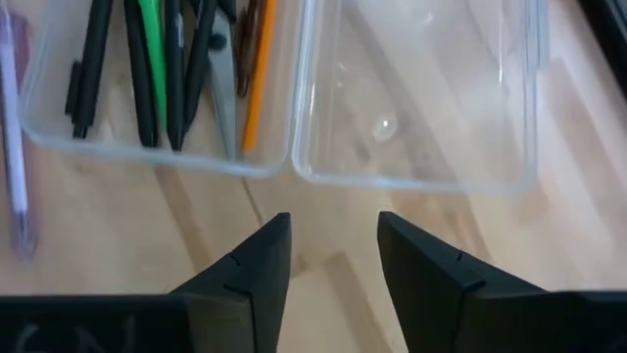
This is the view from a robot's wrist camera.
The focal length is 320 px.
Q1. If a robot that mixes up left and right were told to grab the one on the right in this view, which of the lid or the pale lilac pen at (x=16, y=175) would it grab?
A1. the pale lilac pen

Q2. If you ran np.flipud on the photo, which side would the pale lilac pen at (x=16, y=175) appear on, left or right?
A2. left

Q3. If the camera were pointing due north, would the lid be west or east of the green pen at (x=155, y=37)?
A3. east

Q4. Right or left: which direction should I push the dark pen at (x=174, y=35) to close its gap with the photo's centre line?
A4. right

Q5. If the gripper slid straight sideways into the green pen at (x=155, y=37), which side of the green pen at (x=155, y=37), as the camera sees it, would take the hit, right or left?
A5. right

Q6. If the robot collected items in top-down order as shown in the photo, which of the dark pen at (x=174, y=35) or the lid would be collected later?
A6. the lid

